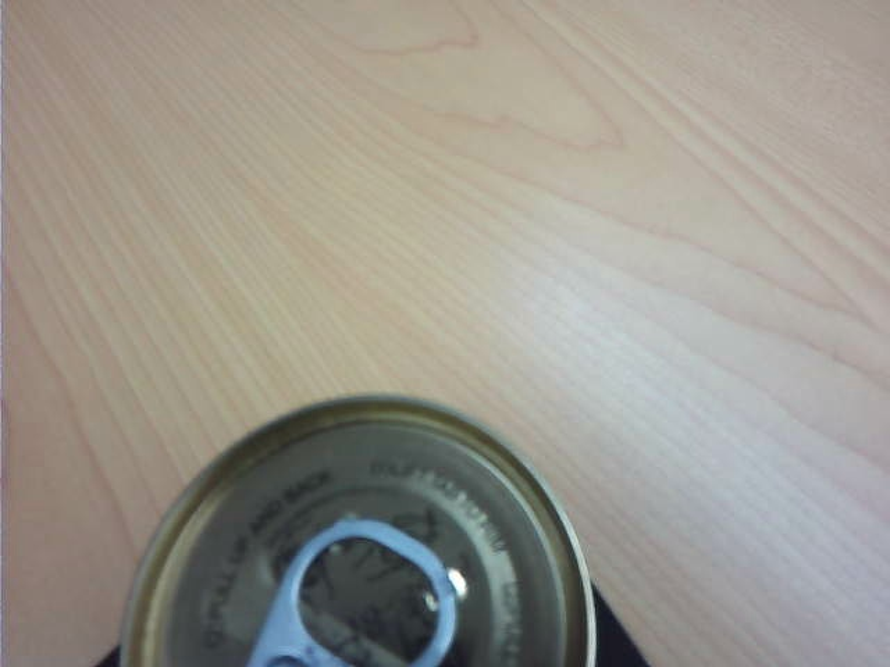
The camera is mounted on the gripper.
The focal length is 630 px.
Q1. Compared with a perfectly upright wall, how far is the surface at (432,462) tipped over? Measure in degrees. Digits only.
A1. 89

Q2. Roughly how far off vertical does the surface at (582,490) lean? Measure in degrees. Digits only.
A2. 90

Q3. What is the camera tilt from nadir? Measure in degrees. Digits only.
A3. 30

